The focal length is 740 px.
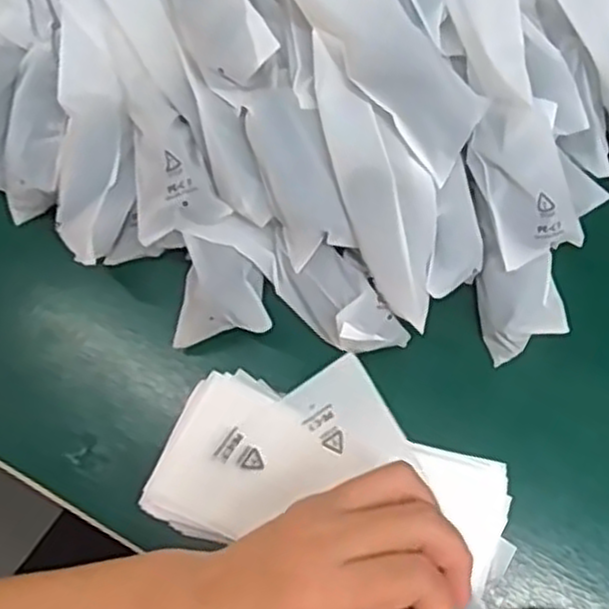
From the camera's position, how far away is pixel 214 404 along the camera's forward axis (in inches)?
16.01

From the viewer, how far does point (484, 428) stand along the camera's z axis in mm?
397

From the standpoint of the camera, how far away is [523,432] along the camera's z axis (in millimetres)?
395

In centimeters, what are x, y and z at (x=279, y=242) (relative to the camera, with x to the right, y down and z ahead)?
(-1.0, -3.3, 41.8)

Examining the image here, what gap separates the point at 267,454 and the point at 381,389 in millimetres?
68

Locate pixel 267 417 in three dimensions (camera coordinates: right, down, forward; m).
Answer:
(-0.017, 0.061, 0.405)

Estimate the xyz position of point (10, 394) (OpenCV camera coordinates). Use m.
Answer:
(-0.156, 0.051, 0.451)

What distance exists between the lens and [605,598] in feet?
1.19

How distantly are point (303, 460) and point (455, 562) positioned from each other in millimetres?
109

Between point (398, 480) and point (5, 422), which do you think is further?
point (5, 422)

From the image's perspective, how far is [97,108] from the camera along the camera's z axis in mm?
433

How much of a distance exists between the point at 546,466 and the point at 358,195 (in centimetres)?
17.8

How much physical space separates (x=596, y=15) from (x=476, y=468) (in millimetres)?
260

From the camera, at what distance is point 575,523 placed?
14.85 inches

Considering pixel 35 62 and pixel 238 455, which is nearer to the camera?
pixel 238 455

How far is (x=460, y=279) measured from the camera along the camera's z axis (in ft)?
1.31

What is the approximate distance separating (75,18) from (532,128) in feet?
0.82

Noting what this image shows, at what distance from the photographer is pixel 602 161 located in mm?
409

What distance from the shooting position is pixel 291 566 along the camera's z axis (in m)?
0.30

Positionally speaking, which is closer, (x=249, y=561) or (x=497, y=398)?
(x=249, y=561)

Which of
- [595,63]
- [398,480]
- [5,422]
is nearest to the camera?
[398,480]

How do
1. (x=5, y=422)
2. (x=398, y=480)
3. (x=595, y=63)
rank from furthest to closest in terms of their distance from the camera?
1. (x=5, y=422)
2. (x=595, y=63)
3. (x=398, y=480)

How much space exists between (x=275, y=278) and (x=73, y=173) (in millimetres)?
121
